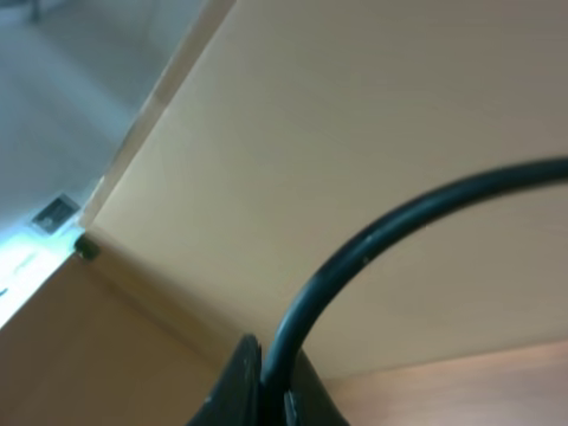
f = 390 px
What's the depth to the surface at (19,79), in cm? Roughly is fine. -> Around 166 cm.
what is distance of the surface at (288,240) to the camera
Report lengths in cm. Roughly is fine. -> The camera is 72 cm from the surface at (288,240).
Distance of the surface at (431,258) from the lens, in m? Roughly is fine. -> It's roughly 0.66 m from the lens.
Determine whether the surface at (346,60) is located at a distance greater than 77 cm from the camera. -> no
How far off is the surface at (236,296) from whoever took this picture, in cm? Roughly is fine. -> The depth is 92 cm.
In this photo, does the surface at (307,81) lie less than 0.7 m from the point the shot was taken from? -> yes
